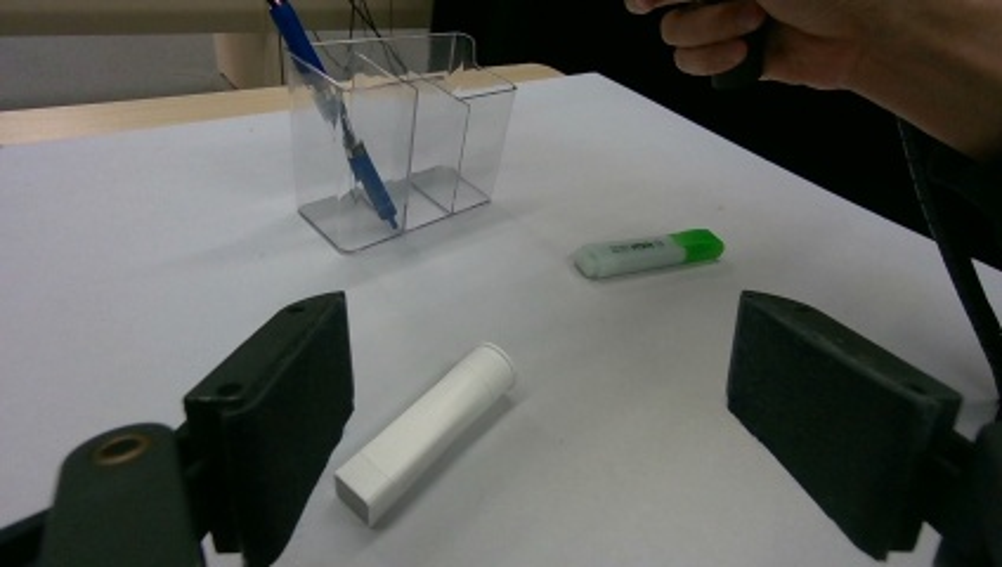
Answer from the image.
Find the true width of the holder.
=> Just about 5.2 inches.
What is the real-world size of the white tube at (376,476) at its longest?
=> I'd guess 3.6 inches.
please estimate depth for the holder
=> That's 10.8 inches.
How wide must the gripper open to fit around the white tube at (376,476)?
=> roughly 0.8 inches
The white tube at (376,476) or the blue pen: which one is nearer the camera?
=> The closer one is the white tube.
